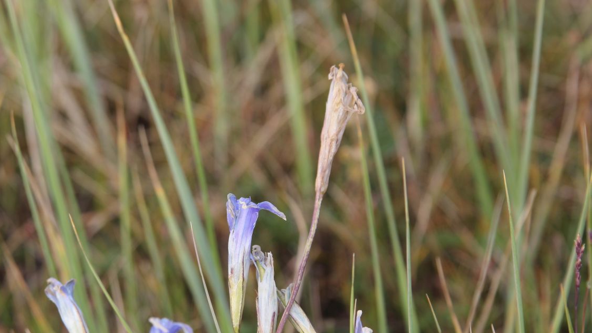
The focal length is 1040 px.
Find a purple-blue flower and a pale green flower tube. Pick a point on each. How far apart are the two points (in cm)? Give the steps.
Purple-blue flower: pixel (242, 247), depth ≈ 27.2 cm
Pale green flower tube: pixel (264, 312), depth ≈ 26.8 cm
Gap in the image plane ≈ 1.8 cm
Depth gap = 27.2 - 26.8 = 0.4 cm
Straight-line distance = √(gap in the image plane² + depth gap²) = √(1.8² + 0.4²) = 1.8 cm
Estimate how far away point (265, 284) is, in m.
0.269
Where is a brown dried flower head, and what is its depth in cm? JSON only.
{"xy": [335, 123], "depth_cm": 27.1}
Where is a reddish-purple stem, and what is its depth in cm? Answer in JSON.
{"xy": [289, 307], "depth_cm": 26.9}
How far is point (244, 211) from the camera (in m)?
0.273
